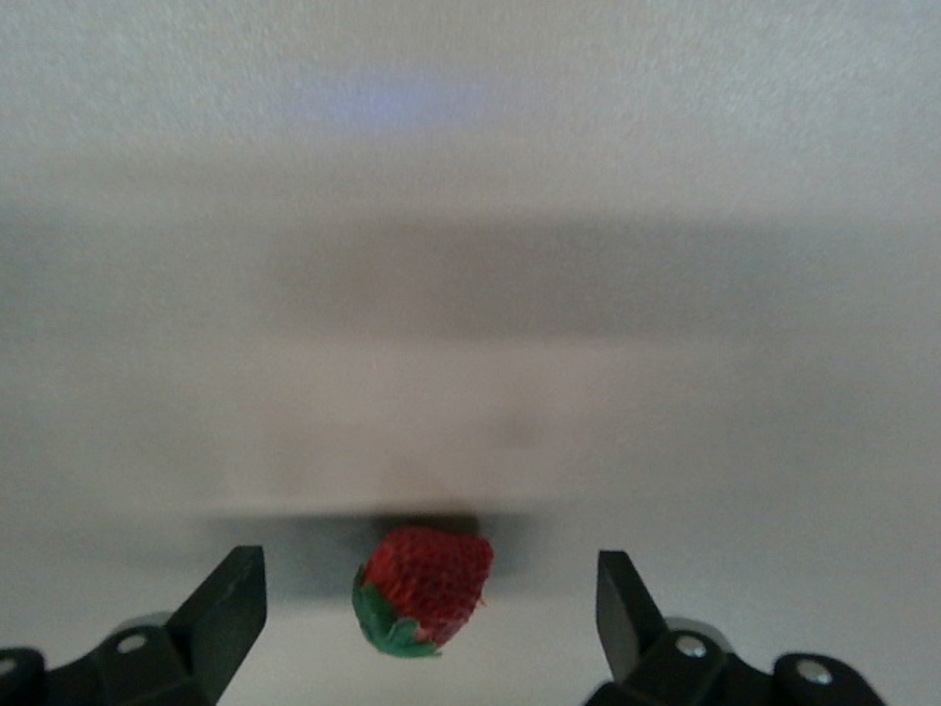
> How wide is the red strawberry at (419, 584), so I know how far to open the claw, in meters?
0.033 m
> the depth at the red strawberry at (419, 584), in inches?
5.9 in
